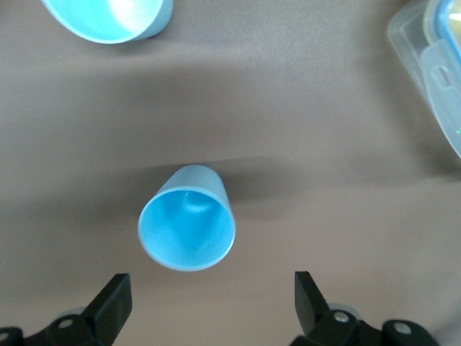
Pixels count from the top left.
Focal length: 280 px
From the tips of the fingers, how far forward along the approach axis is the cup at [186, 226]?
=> 11.6 cm
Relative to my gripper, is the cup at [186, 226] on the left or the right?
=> Left
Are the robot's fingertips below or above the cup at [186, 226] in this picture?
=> Below
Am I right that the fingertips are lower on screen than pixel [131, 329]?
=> No
